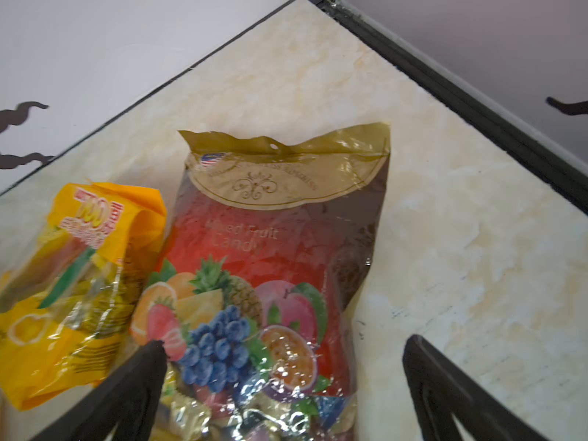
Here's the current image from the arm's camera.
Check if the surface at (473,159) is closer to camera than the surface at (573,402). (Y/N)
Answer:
N
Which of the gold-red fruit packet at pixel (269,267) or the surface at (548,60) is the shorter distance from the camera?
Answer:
the gold-red fruit packet at pixel (269,267)
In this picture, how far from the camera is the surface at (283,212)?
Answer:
about 19.1 cm
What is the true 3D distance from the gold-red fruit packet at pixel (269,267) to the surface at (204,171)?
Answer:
about 11.6 cm
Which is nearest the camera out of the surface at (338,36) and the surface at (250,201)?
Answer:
the surface at (250,201)
